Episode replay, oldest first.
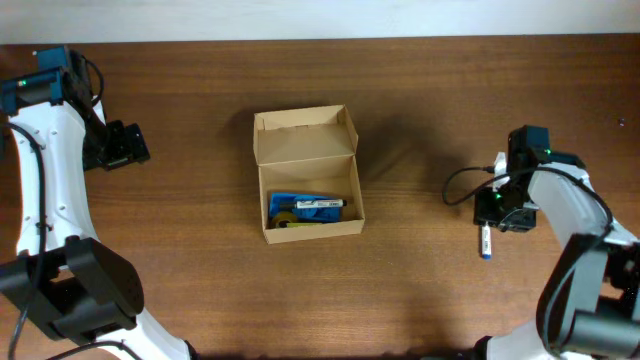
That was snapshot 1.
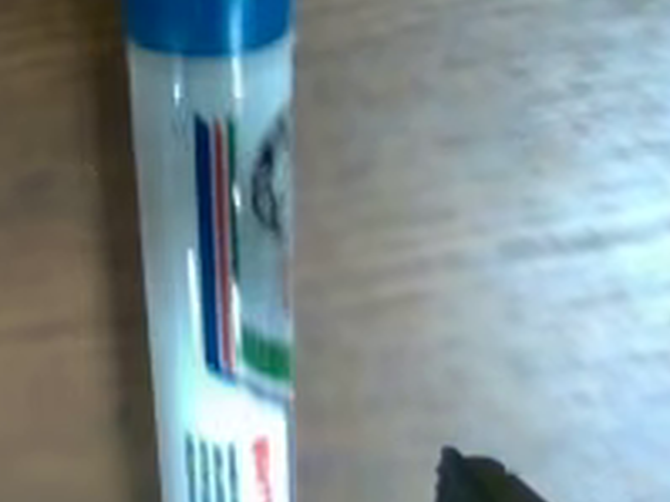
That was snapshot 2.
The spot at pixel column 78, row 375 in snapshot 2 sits 0.131 metres from the camera.
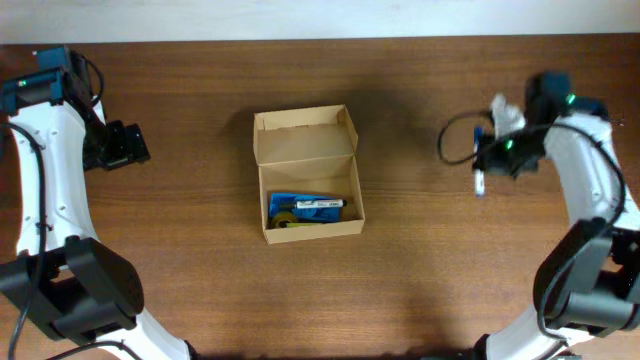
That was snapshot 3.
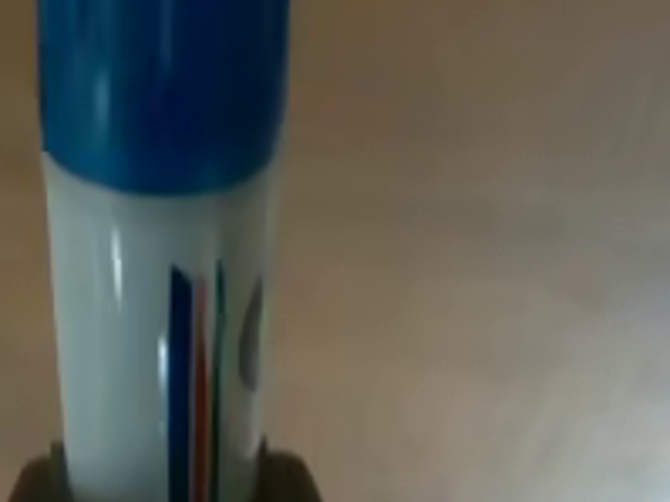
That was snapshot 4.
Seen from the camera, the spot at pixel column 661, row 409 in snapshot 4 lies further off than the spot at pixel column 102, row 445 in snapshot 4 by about 0.155 metres.
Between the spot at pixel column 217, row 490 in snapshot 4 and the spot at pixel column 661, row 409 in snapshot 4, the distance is 0.169 metres.
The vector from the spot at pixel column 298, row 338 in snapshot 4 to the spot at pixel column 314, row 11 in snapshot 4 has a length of 0.069 metres.
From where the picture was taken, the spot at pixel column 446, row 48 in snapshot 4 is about 0.209 metres away.
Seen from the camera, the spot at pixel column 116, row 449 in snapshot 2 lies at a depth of 0.138 metres.
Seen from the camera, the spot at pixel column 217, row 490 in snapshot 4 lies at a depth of 0.079 metres.
